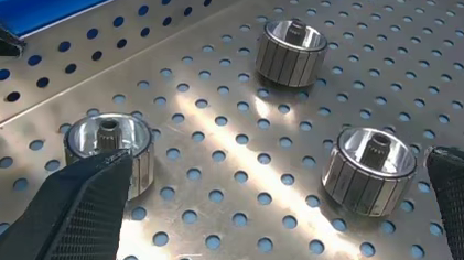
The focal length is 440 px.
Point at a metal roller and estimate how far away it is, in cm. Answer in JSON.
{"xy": [369, 171], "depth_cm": 18.6}
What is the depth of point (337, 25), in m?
0.300
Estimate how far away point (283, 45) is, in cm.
23.7
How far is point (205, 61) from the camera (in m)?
0.267
